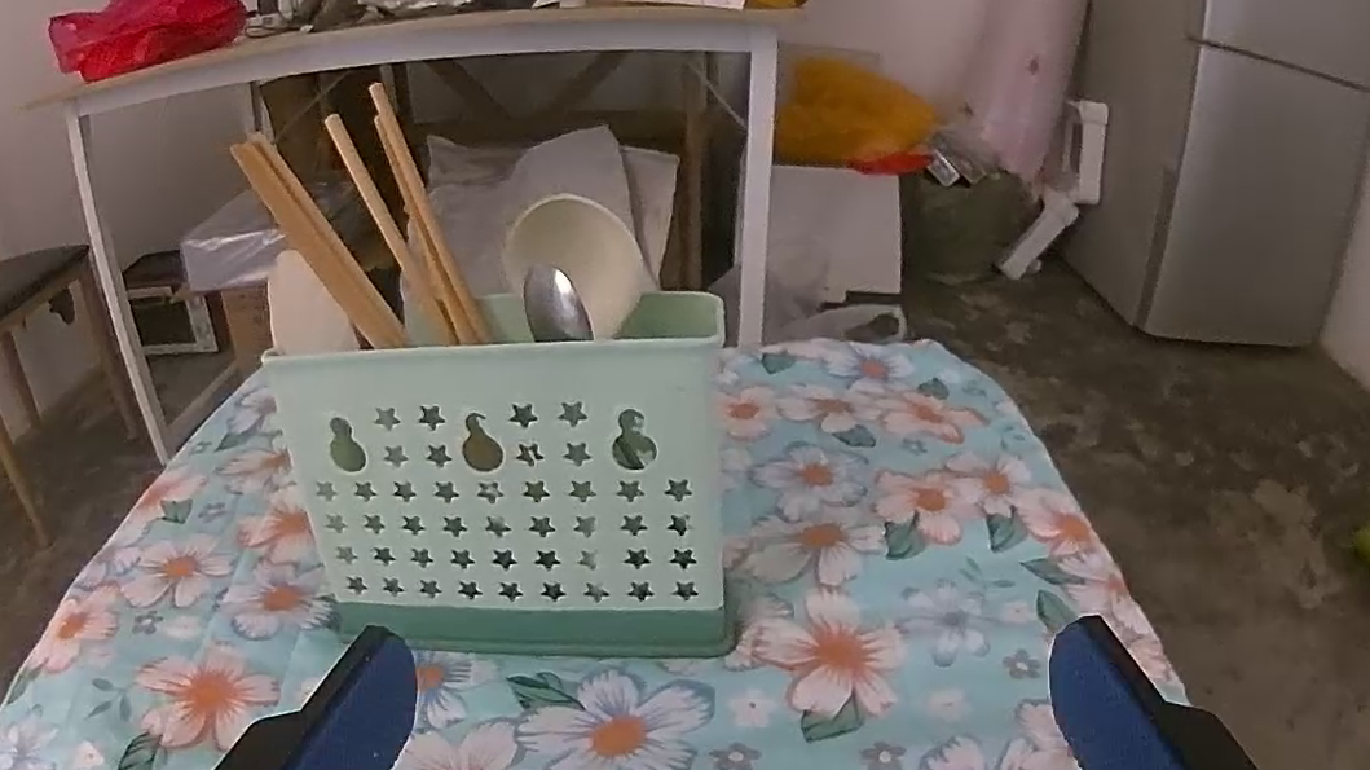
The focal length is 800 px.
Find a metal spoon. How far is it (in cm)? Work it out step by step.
Position in the image: (558, 307)
Opposite edges: (542, 264), (564, 341)
Size in pixels = sqrt((564 - 542)**2 + (341 - 264)**2) = 80 px
Actual size ~ 2.8 cm
Depth = focal length * actual size / size in pixels = 800 * 2.8 / 80 = 28.0 cm
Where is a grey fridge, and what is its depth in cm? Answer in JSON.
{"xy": [1247, 20], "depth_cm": 131.5}
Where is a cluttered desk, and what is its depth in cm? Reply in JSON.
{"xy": [406, 52], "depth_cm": 84.3}
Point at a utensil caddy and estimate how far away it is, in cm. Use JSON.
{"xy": [503, 498], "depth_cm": 29.7}
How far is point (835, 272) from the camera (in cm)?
173.3
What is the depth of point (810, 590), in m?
0.358
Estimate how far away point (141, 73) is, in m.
0.805
